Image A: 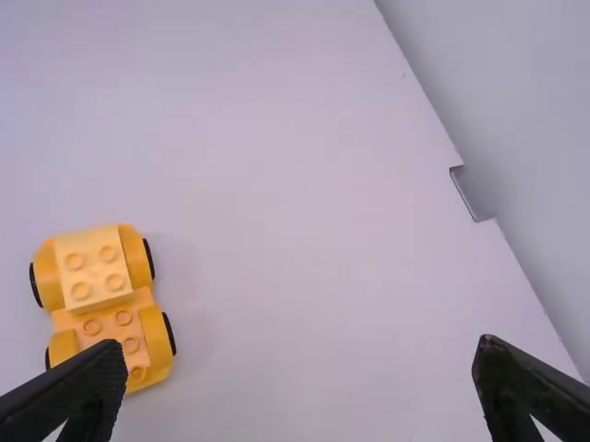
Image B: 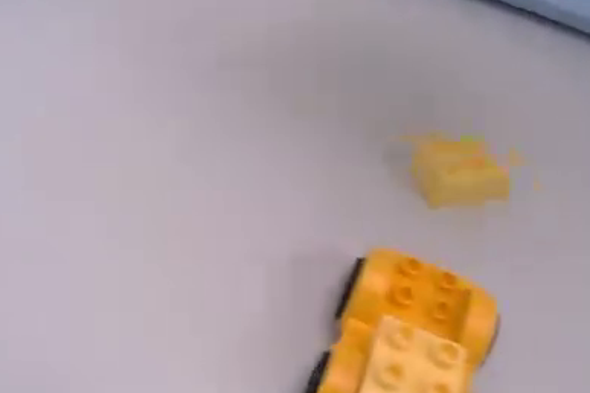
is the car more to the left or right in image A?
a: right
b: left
b
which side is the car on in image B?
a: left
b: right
b
